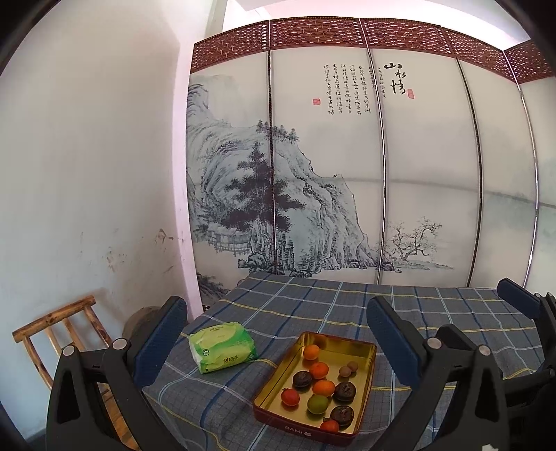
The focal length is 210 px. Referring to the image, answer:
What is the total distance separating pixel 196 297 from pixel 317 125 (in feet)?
3.85

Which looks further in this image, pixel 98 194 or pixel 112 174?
pixel 112 174

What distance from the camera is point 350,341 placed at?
1.357ft

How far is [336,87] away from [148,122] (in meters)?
0.94

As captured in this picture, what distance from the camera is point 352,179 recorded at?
33.54 inches

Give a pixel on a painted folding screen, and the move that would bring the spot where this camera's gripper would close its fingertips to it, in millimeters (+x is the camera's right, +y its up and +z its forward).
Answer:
(347,173), offset (303, 303, 721)

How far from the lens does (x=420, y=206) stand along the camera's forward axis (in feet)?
2.52

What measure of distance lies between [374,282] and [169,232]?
1.10m

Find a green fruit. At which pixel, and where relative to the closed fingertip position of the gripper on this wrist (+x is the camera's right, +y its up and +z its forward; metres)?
(317, 404), offset (0.068, -0.247, 0.141)

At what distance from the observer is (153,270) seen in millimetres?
990

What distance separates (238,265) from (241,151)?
1.892 feet

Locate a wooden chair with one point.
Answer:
(55, 318)

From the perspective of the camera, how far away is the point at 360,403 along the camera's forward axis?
282 millimetres

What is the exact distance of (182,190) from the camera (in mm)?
1088

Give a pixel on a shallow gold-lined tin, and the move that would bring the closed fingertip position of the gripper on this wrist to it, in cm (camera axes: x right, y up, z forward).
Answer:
(361, 350), offset (19.1, -22.4, 27.4)

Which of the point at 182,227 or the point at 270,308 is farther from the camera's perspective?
the point at 182,227

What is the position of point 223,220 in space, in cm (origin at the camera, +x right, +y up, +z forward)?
(-27.0, 7.9, 106.0)

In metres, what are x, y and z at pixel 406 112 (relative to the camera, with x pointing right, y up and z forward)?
(0.573, 0.546, 0.700)

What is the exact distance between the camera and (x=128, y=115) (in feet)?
2.37

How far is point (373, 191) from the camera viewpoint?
83.8 centimetres

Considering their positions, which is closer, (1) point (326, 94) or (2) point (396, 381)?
(2) point (396, 381)

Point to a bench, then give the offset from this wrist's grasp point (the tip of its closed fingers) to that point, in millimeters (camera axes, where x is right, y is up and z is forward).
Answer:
(312, 305), offset (118, -192, 535)
